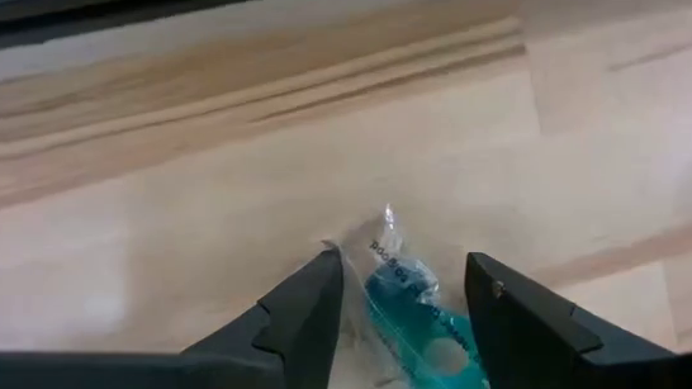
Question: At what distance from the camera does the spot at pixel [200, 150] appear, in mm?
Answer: 98 millimetres

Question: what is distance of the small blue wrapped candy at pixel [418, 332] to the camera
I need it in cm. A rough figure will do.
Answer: 10 centimetres

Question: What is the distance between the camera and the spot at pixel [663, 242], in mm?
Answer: 107 millimetres

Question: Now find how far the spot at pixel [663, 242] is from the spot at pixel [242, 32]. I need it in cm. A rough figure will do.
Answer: 12 centimetres

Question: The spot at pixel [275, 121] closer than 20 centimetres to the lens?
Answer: yes

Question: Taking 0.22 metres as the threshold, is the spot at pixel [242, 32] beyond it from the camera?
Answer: no

